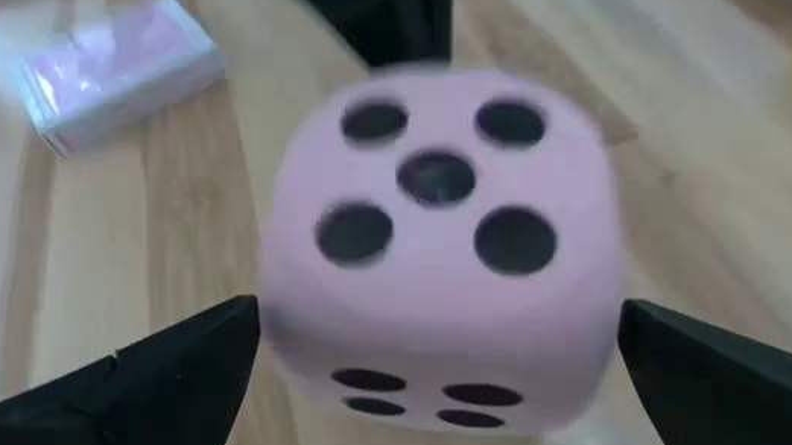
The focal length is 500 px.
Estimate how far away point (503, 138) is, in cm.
11.2
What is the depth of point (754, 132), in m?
0.210
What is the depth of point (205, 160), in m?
0.229
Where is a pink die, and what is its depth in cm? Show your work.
Pixel: (441, 263)
Edge pixels: (266, 232), (622, 264)
Size in the image = √((622 - 266)² + (264 - 232)²) = 357 px
Real size ≈ 7.5 cm
Depth = focal length · real size / size in the image = 500 · 7.5 / 357 = 10.5 cm
